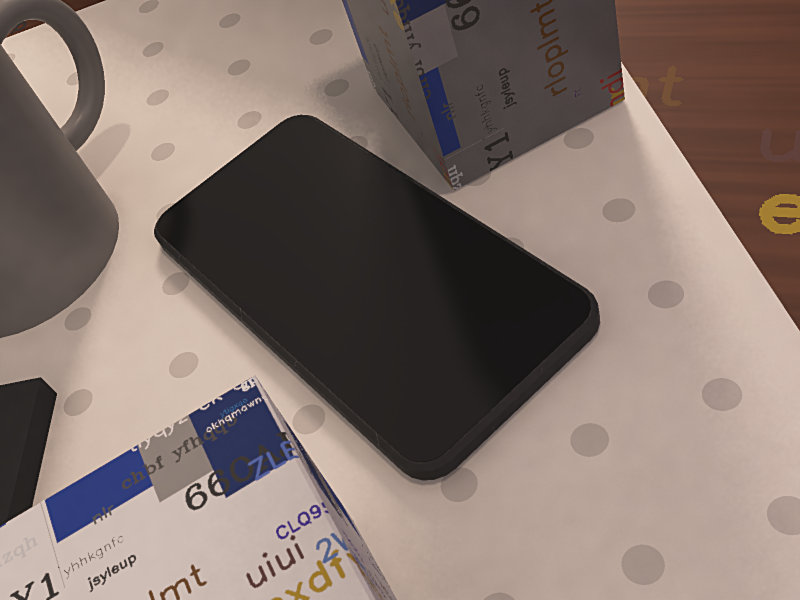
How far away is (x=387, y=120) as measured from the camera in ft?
1.170

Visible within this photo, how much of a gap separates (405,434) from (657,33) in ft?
0.602

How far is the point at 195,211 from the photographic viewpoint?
1.117 ft

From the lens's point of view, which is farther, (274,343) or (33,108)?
(33,108)

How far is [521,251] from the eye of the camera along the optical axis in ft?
0.952

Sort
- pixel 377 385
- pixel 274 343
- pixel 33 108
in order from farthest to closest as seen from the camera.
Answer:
pixel 33 108
pixel 274 343
pixel 377 385

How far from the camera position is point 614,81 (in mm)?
322

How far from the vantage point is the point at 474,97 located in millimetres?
301

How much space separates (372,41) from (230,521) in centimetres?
19.4

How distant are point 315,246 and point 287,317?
29 millimetres

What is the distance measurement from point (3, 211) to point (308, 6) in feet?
0.565

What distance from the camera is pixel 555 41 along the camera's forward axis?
30.0cm

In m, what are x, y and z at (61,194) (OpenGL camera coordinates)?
(-0.114, 0.036, -0.324)

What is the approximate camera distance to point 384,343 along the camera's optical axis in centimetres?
28.2

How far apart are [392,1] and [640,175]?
98 mm

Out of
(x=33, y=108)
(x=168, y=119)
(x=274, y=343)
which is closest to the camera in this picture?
(x=274, y=343)

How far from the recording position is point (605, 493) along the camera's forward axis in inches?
9.63

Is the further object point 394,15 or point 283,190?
point 283,190

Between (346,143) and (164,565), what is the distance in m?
0.195

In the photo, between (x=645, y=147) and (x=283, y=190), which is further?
(x=283, y=190)

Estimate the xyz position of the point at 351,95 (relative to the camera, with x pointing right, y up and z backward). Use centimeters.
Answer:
(-1.9, 7.9, -37.1)

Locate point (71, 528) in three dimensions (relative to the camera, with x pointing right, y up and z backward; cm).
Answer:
(-6.5, -4.5, -19.1)

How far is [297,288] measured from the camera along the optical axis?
1.000 feet
